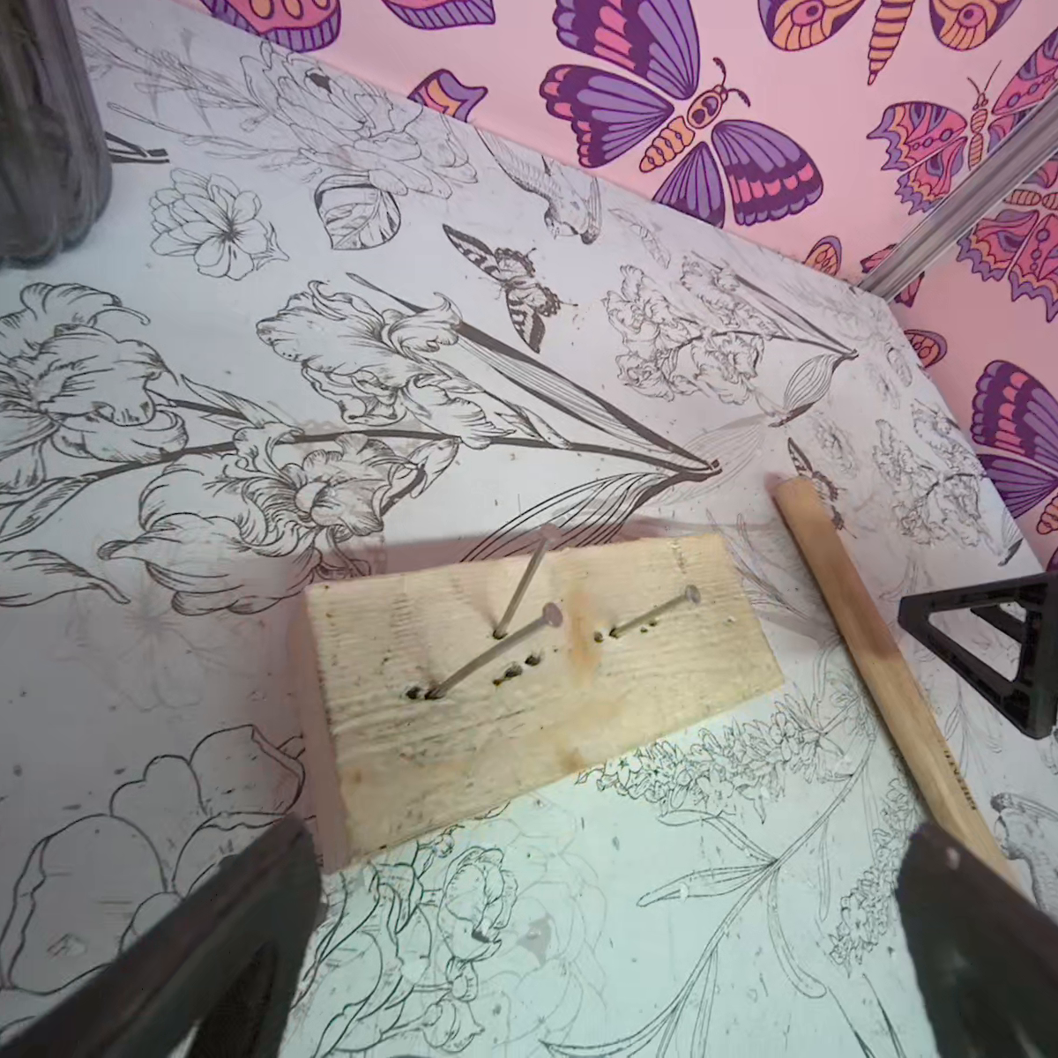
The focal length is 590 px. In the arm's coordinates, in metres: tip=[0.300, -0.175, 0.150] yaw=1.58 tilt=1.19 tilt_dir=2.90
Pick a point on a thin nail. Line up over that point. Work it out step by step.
Thin nail: at (548, 611)
Where the gripper would land: (383, 927)
Gap right in the image ≈ 0.031 m
Gap up in the image ≈ 0.097 m
Image right, in the arm's axes = (cos(yaw), sin(yaw)) = (cos(1.58), sin(1.58)) = (-0.009, 1.000)
Image up, in the arm's axes = (-sin(yaw), cos(yaw)) = (-1.000, -0.009)
Move = gap right * image right + gap up * image up = 0.031 * (-0.009, 1.000) + 0.097 * (-1.000, -0.009) = (-0.097, 0.030) m
Target = tip + move = (0.300, -0.175) + (-0.097, 0.030) = (0.203, -0.145) m
Distance to move = sqrt((-0.097)^2 + 0.030^2) = 0.102 m
Lined up already (within 0.02 m)? 0.102 >= 0.02, so no
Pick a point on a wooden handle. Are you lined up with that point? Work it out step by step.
Wooden handle: at (872, 648)
Where the gripper would land: (383, 927)
Gap right in the image ≈ 0.270 m
Gap up in the image ≈ 0.149 m
Image right, in the arm's axes = (cos(yaw), sin(yaw)) = (cos(1.58), sin(1.58)) = (-0.009, 1.000)
Image up, in the arm's axes = (-sin(yaw), cos(yaw)) = (-1.000, -0.009)
Move = gap right * image right + gap up * image up = 0.270 * (-0.009, 1.000) + 0.149 * (-1.000, -0.009) = (-0.151, 0.269) m
Target = tip + move = (0.300, -0.175) + (-0.151, 0.269) = (0.149, 0.094) m
Distance to move = sqrt((-0.151)^2 + 0.269^2) = 0.308 m
Lined up (within 0.02 m)? 0.308 >= 0.02, so no
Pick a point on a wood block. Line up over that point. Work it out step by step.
Wood block: at (425, 762)
Where the gripper would land: (383, 927)
Gap right in the image ≈ -0.006 m (measured parallel to the ground, though from here the point appears right of the landing spot)
Gap up in the image ≈ 0.038 m
Image right, in the arm's axes = (cos(yaw), sin(yaw)) = (cos(1.58), sin(1.58)) = (-0.009, 1.000)
Image up, in the arm's axes = (-sin(yaw), cos(yaw)) = (-1.000, -0.009)
Move = gap right * image right + gap up * image up = -0.006 * (-0.009, 1.000) + 0.038 * (-1.000, -0.009) = (-0.038, -0.006) m
Target = tip + move = (0.300, -0.175) + (-0.038, -0.006) = (0.262, -0.181) m
Distance to move = sqrt((-0.038)^2 + (-0.006)^2) = 0.038 m
Lined up already (within 0.02 m)? 0.038 >= 0.02, so no
